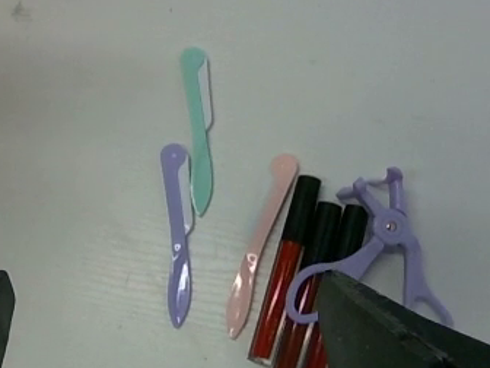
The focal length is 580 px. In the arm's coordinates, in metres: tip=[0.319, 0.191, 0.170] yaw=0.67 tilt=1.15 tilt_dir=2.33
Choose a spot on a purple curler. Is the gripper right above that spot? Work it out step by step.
Purple curler: at (385, 238)
Spot straight below the gripper: (232, 329)
Error right in the image ≈ 0.081 m
Error up in the image ≈ 0.042 m
Image right, in the arm's axes = (cos(yaw), sin(yaw)) = (cos(0.67), sin(0.67)) = (0.784, 0.621)
Image up, in the arm's axes = (-sin(yaw), cos(yaw)) = (-0.621, 0.784)
Move = error right × image right + error up × image up = 0.081 × (0.784, 0.621) + 0.042 × (-0.621, 0.784) = (0.037, 0.083) m
Goal = tip + move = (0.319, 0.191) + (0.037, 0.083) = (0.356, 0.274) m
Distance to move = √(0.037² + 0.083²) = 0.091 m
Lined up (within 0.02 m)? 0.091 ≥ 0.02, so no
